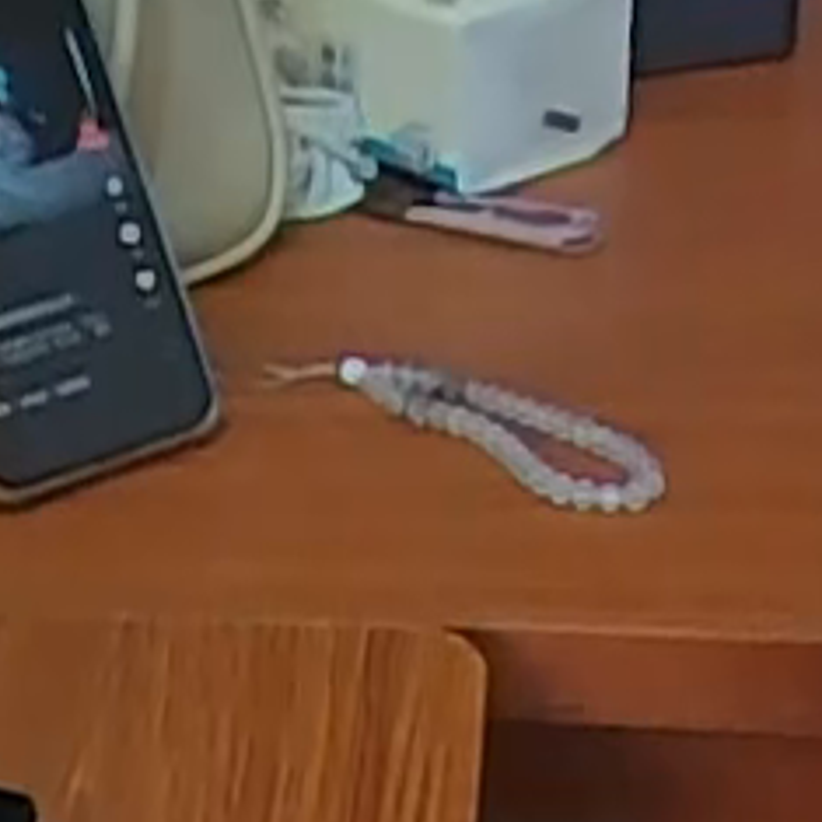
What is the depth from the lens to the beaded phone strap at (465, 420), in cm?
60.3
